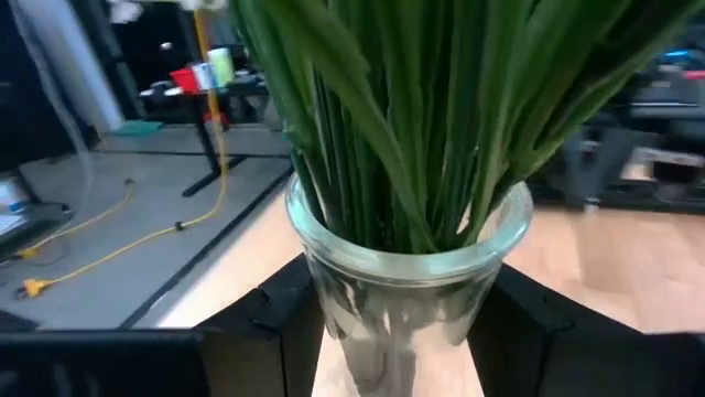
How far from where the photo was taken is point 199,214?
8.345ft

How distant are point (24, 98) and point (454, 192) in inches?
168.36

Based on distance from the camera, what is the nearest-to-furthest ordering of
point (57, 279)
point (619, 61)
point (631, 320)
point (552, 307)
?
point (619, 61), point (552, 307), point (631, 320), point (57, 279)

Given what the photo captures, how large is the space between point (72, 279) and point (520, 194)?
2.670 meters

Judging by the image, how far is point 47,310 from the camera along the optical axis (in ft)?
6.134

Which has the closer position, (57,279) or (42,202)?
(57,279)

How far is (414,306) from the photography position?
0.064m

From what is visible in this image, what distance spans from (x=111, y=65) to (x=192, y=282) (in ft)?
10.695

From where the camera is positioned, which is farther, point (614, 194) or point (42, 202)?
point (42, 202)

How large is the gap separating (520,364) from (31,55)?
439.8cm

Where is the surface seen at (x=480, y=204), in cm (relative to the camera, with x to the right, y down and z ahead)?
(2.1, 0.1, 6.1)

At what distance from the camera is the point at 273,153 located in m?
3.291

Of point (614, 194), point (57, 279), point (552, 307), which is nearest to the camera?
point (552, 307)

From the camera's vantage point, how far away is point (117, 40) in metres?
3.770

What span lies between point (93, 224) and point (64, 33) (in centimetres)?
212.6

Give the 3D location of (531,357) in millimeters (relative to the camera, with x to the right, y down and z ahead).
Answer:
(32, 28, 64)

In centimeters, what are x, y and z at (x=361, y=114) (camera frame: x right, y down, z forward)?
(0.1, -1.3, 5.2)

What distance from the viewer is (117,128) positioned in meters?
4.007

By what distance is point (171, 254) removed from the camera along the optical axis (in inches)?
85.73

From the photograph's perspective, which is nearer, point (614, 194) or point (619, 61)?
point (619, 61)

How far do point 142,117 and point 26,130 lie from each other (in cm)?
121.6

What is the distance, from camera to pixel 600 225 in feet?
1.833

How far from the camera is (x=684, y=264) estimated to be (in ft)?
1.532
